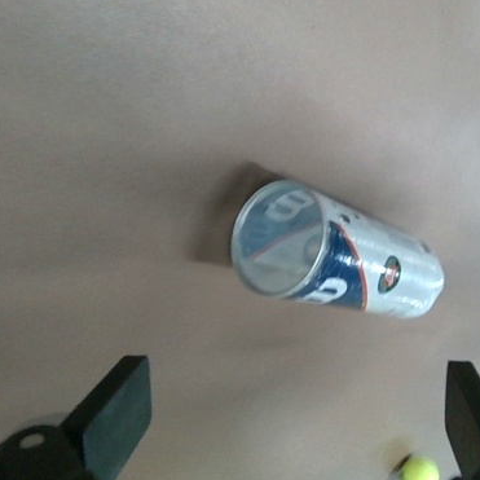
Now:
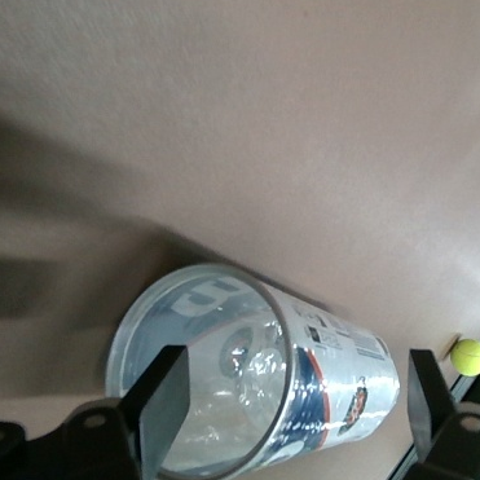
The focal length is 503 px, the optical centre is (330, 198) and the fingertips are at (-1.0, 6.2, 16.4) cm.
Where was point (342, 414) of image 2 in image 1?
[376, 278]
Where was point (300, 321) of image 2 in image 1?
[334, 209]
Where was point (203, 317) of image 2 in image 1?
[287, 222]
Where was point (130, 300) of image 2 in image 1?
[238, 208]
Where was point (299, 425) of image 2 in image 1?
[334, 279]
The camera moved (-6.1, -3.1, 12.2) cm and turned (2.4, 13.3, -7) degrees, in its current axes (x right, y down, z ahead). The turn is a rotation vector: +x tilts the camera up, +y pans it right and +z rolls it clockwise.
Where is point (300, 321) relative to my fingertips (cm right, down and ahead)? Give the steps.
Match in image 1: (334, 209)
Lens distortion: small
Corrected for the turn = (334, 209) rotated by (-2.4, -13.3, 7) degrees = (213, 224)
Parallax in y = 224 − 321 = -97 px
Pixels from centre = 224 − 198 = 26 px
Depth = (focal length × move down − pixels from centre × move ahead) / parallax = (503 × (-3.1) − 26 × 12.2) / (-97) = (-1559.3 − 317.2) / (-97) = -1876.5 / (-97) = 19.3 cm
Right of the camera = (x − centre x) × depth / focal length = (300 − 330) × 19.3 / 503 = -1.2 cm
Down from the camera = (y − centre y) × depth / focal length = (321 − 198) × 19.3 / 503 = 4.7 cm
Offset = (right, down, depth) − fingertips = (-1.2, 4.7, 19.3) − (-1.0, 6.2, 16.4) = (-0.2, -1.5, 2.9) cm
Would closing now pinch that exact spot? no
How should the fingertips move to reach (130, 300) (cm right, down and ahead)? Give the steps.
Match in image 1: (238, 208)
Lens distortion: small
Corrected for the turn = (238, 208) rotated by (-2.4, -13.3, 7) degrees = (108, 211)
Parallax in y = 211 − 300 = -89 px
Pixels from centre = 211 − 198 = 13 px
Depth = (focal length × move down − pixels from centre × move ahead) / parallax = (503 × (-3.1) − 13 × 12.2) / (-89) = (-1559.3 − 158.6) / (-89) = -1717.9 / (-89) = 19.3 cm
Right of the camera = (x − centre x) × depth / focal length = (130 − 330) × 19.3 / 503 = -7.7 cm
Down from the camera = (y − centre y) × depth / focal length = (300 − 198) × 19.3 / 503 = 3.9 cm
Offset = (right, down, depth) − fingertips = (-7.7, 3.9, 19.3) − (-1.0, 6.2, 16.4) = (-6.7, -2.3, 2.9) cm
Would closing now pinch that exact spot? no
